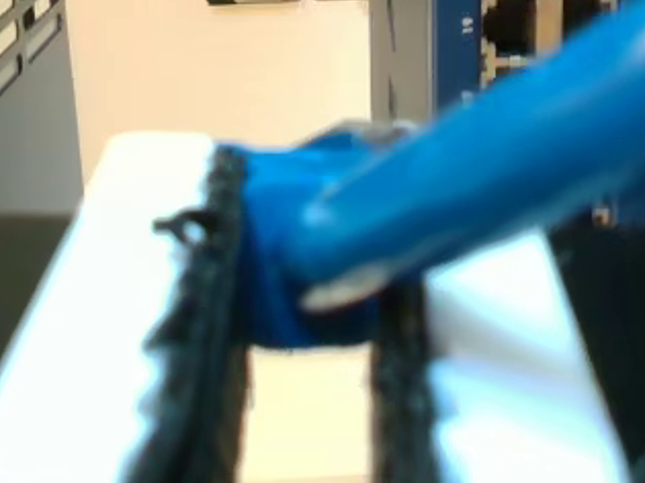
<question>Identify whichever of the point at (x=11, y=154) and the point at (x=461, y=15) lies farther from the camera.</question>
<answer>the point at (x=11, y=154)</answer>
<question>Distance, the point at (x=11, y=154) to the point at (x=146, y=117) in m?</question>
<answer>2.354 metres</answer>
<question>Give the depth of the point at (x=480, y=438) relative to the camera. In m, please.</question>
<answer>0.070 metres</answer>
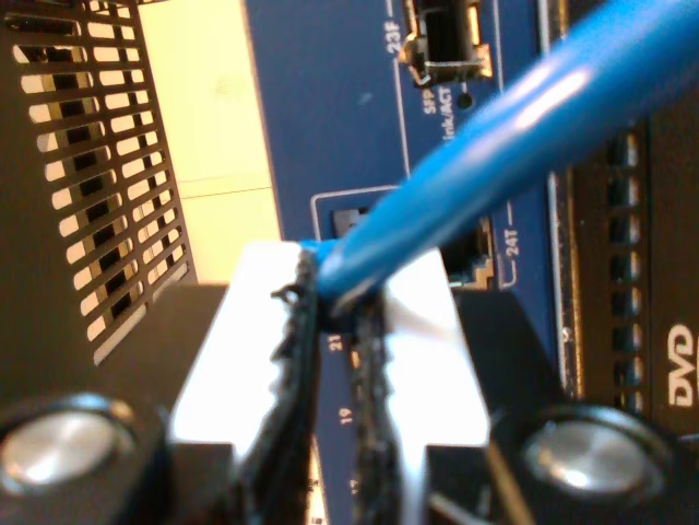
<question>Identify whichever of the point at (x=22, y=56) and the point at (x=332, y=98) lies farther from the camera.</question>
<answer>the point at (x=22, y=56)</answer>
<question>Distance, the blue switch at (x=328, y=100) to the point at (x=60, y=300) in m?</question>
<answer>0.269 metres</answer>
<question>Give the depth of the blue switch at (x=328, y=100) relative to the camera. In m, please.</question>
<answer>0.104 metres</answer>
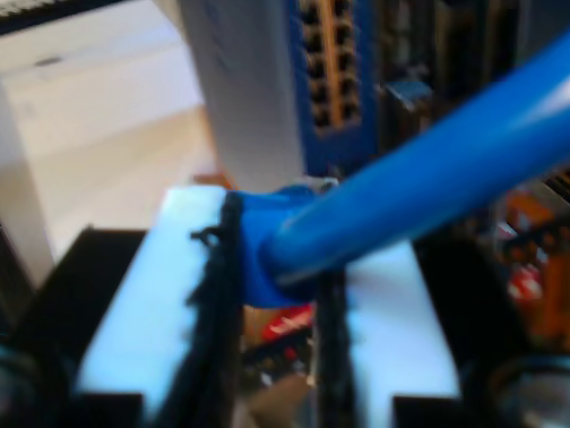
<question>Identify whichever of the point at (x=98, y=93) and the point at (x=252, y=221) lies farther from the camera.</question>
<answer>the point at (x=98, y=93)</answer>
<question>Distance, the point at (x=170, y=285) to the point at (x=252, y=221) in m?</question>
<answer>0.020 metres</answer>
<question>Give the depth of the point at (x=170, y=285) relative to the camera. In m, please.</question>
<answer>0.082 metres</answer>
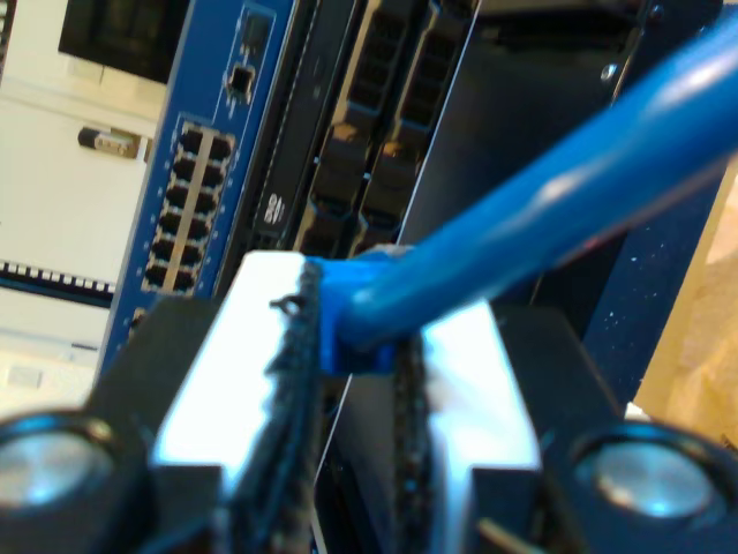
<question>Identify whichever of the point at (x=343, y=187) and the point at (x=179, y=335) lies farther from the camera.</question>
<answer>the point at (x=343, y=187)</answer>
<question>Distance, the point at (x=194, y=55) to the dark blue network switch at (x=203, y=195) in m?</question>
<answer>0.067 metres</answer>
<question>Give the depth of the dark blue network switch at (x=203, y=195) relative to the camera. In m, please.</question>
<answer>0.355 metres</answer>
